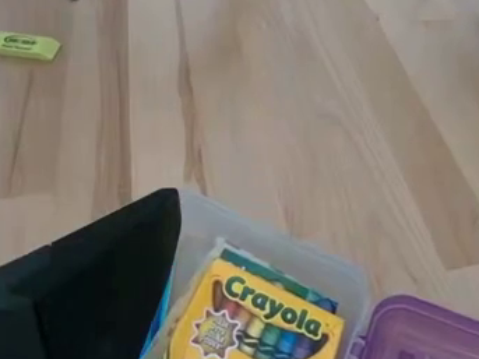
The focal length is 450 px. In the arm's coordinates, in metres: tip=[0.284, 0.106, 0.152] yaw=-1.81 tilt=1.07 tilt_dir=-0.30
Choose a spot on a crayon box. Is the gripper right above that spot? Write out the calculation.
Crayon box: at (261, 326)
Where the gripper would land: (290, 345)
Gap right in the image ≈ -0.013 m
Gap up in the image ≈ 0.008 m
Image right, in the arm's axes = (cos(yaw), sin(yaw)) = (cos(-1.81), sin(-1.81)) = (-0.237, -0.972)
Image up, in the arm's axes = (-sin(yaw), cos(yaw)) = (0.972, -0.237)
Move = gap right × image right + gap up × image up = -0.013 × (-0.237, -0.972) + 0.008 × (0.972, -0.237) = (0.011, 0.011) m
Goal = tip + move = (0.284, 0.106) + (0.011, 0.011) = (0.295, 0.117) m
Distance to move = √(0.011² + 0.011²) = 0.016 m
Lined up (within 0.02 m)? 0.016 < 0.02, so yes
